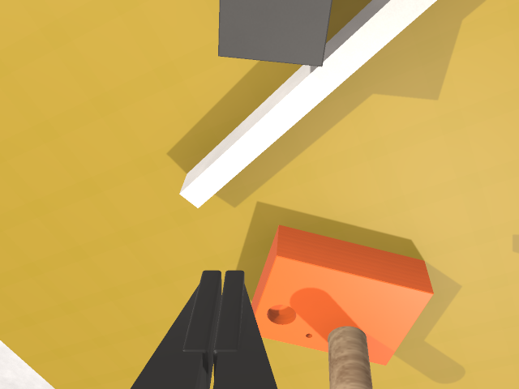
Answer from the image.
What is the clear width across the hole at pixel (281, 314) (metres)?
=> approx. 0.02 meters
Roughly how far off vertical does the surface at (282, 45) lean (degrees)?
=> approx. 90 degrees
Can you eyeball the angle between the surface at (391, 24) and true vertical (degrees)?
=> approx. 90 degrees
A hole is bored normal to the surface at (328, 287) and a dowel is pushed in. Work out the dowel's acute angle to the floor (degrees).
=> approx. 90 degrees
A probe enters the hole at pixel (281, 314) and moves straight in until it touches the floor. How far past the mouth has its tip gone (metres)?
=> approx. 0.01 meters
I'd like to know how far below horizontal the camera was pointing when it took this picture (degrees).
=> approx. 55 degrees
